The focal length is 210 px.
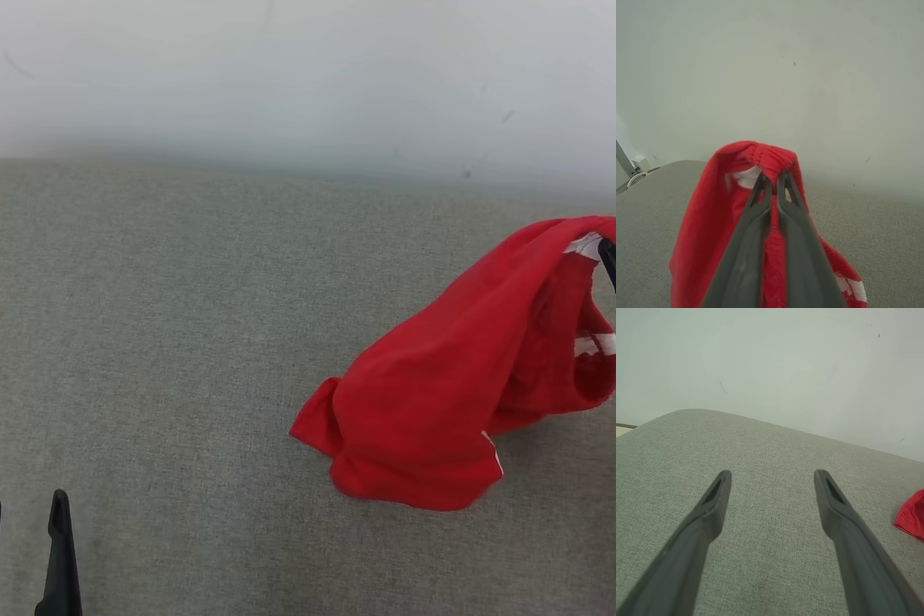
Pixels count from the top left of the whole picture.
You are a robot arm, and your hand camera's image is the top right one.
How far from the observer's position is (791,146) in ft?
1.971

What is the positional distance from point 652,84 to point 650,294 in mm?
700

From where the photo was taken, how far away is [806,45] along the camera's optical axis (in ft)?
1.473

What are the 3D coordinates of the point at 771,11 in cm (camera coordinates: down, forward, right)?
(-31.1, 45.2, 0.2)

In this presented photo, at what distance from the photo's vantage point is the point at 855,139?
1.638 ft

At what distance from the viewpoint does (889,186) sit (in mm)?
517

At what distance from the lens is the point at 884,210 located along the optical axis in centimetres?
37.8

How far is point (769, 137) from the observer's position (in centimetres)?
62.7

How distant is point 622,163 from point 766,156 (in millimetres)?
1253

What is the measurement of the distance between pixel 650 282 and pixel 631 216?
7.66 inches

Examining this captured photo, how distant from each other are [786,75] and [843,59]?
139 millimetres

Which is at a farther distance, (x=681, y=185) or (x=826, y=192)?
(x=681, y=185)

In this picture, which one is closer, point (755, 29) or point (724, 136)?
point (755, 29)

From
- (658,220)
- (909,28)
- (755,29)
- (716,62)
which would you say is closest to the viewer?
(909,28)

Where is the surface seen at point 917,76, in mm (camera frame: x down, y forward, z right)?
(-146, 376, 279)

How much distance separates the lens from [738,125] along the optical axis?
0.664 metres

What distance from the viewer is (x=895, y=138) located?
1.485ft

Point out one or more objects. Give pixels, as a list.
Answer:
- garment [700, 239]
